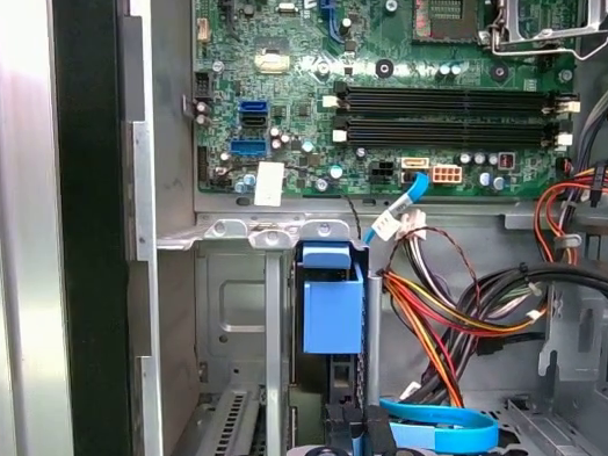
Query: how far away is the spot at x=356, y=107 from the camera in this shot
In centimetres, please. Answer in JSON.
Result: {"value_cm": 28.7}
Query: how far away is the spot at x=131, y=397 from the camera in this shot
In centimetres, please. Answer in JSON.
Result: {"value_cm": 14.8}
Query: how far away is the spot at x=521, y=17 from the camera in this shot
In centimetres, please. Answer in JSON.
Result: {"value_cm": 28.8}
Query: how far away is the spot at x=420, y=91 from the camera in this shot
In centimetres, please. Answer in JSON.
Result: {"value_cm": 28.8}
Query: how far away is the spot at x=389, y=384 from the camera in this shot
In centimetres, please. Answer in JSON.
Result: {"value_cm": 31.9}
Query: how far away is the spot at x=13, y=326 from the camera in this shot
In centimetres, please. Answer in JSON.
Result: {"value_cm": 32.1}
